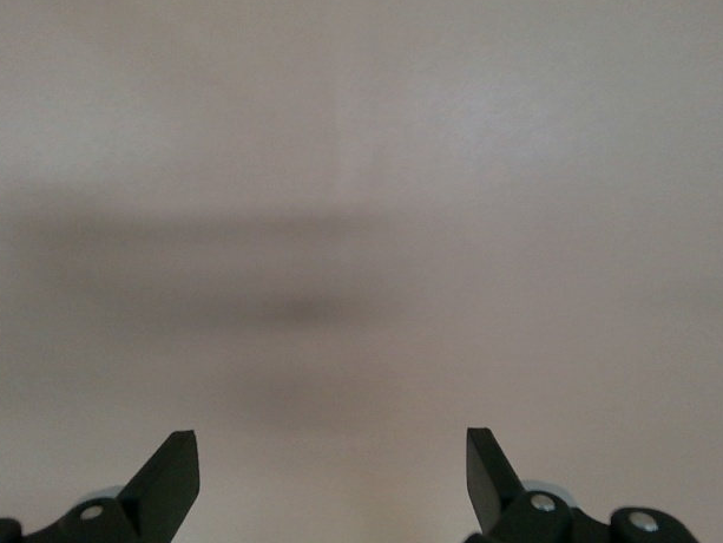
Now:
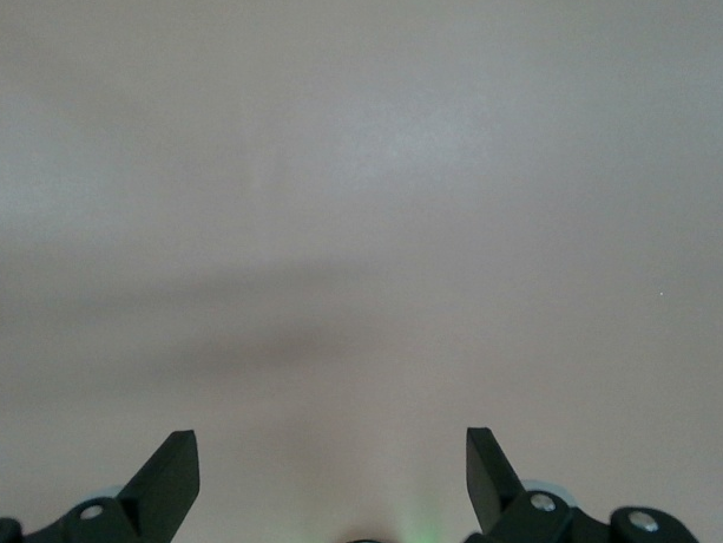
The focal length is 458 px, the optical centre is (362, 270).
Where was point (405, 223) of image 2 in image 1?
[527, 248]
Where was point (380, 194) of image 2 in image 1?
[501, 207]
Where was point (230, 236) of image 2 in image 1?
[306, 241]
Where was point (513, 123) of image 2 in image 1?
[697, 131]
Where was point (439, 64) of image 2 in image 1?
[608, 42]
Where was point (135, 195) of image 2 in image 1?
[196, 179]
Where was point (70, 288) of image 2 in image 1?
[112, 281]
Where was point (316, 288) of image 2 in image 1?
[404, 315]
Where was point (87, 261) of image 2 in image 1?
[135, 252]
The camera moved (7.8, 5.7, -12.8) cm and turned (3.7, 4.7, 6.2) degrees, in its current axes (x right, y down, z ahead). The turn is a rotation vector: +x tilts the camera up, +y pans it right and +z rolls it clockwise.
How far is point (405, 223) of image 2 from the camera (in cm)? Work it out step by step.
In image 1: (527, 248)
Lens distortion: small
Without the rotation = (527, 248) rotated by (-3.7, -4.7, -6.2) degrees = (484, 263)
Disparity in x = 484 - 405 = 79 px
Pixels from centre = 484 - 362 = 122 px
Depth = (focal length · move right - pixels from centre · move ahead) / disparity = (458 · 7.8 - 122 · (-12.8)) / 79 = (3572.4 - (-1561.6)) / 79 = 5134 / 79 = 65.0 cm
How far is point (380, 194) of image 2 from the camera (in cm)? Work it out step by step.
In image 1: (501, 207)
Lens distortion: small
Without the rotation = (501, 207) rotated by (-3.7, -4.7, -6.2) degrees = (454, 226)
Disparity in x = 454 - 380 = 74 px
Pixels from centre = 454 - 362 = 92 px
Depth = (focal length · move right - pixels from centre · move ahead) / disparity = (458 · 7.8 - 92 · (-12.8)) / 74 = (3572.4 - (-1177.6)) / 74 = 4750 / 74 = 64.2 cm
